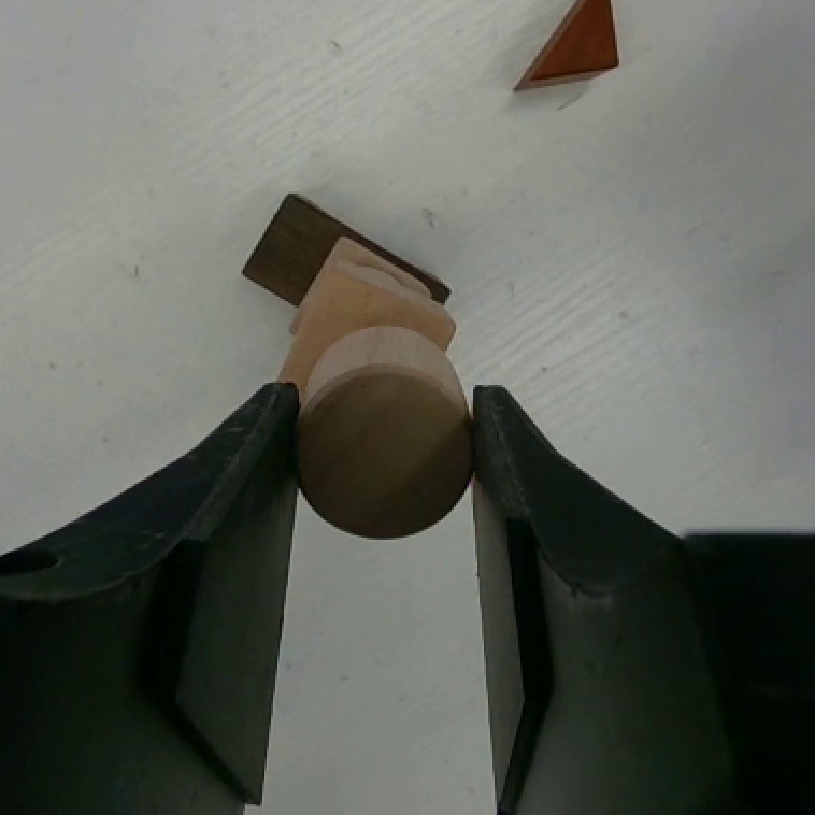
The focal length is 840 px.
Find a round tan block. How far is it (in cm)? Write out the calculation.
Location: (383, 429)
Opposite edges: (383, 327), (383, 536)
Apparent span = 536 - 327 = 209 px
Real span ≈ 3.6 cm
Depth = focal length × real span / apparent span = 840 × 3.6 / 209 = 14.5 cm
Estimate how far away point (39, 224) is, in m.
0.282
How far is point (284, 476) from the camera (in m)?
0.135
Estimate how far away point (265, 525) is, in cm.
12.1
